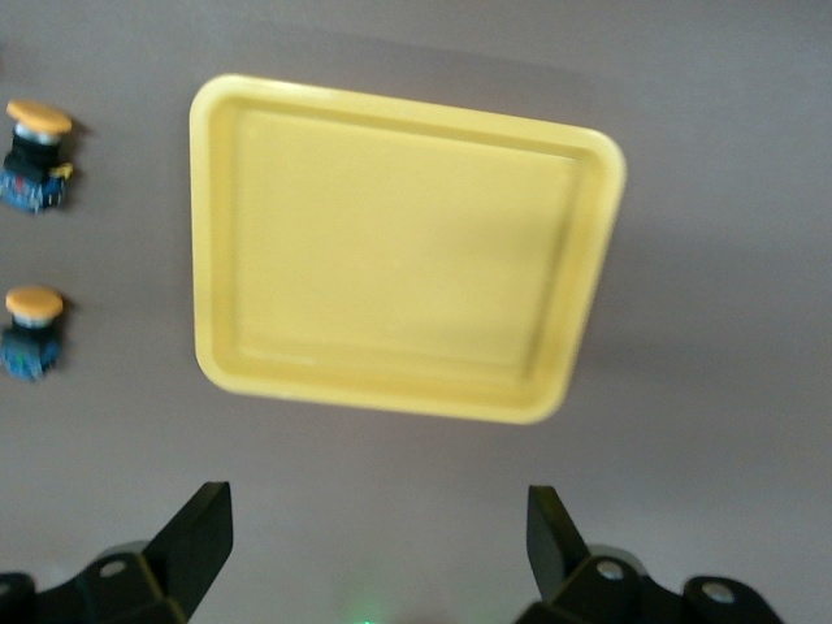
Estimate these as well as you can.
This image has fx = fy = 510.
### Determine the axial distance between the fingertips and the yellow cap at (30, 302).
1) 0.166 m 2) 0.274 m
2

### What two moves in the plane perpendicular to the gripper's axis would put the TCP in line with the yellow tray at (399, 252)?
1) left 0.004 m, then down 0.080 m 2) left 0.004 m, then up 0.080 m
2

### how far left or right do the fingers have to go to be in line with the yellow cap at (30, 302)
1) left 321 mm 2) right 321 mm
1

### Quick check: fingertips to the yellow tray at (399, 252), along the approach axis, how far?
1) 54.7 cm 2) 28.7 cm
2

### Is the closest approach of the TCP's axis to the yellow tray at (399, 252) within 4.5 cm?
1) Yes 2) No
2

